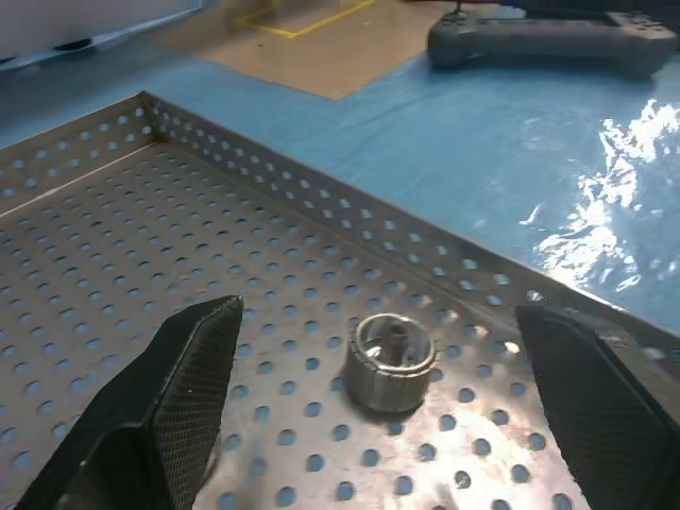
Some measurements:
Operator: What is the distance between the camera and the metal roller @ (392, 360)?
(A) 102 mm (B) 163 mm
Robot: (B)
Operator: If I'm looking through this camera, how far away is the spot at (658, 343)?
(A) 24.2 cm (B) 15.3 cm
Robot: (B)
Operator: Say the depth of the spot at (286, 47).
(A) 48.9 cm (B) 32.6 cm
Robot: (A)
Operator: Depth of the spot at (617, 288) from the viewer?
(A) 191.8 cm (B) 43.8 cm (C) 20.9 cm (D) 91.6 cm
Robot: (C)
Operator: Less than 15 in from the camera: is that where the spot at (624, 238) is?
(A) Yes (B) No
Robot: (A)
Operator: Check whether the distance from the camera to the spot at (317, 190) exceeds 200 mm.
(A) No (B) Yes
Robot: (B)
